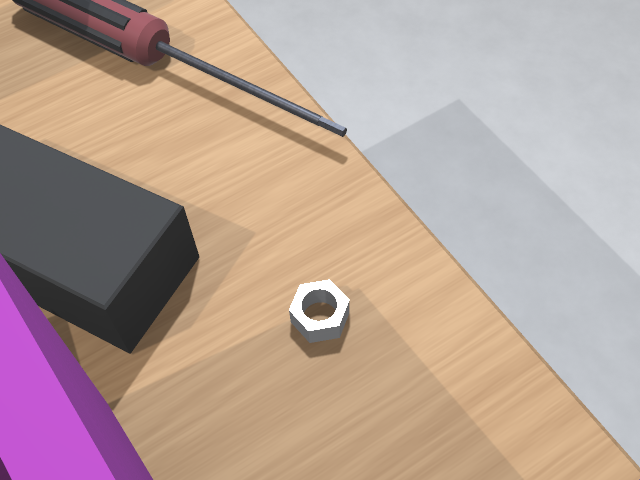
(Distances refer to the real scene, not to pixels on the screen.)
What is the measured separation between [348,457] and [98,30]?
0.183 m

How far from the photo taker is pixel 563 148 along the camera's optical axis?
1268mm

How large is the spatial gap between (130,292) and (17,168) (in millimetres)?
56

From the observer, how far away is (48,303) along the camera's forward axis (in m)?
0.245

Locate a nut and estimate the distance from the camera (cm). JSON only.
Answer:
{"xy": [318, 295], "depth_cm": 24.8}

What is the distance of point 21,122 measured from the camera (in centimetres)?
29.7

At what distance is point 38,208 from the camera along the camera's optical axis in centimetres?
23.8

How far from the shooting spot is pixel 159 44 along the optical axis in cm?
30.0

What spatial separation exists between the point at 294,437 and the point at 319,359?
0.025 meters

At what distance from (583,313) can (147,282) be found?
973 mm

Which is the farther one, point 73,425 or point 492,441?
point 492,441

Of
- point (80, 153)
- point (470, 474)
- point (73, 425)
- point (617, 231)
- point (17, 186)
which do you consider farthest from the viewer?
point (617, 231)

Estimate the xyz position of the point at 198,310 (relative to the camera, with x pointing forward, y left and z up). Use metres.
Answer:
(0.252, 0.038, -0.022)

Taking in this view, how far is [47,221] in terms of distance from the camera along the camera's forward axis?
0.773ft

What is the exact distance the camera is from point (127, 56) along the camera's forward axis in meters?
0.303

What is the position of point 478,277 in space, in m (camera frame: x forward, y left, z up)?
(1.149, -0.226, -0.054)

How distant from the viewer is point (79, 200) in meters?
0.239

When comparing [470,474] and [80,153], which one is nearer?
[470,474]
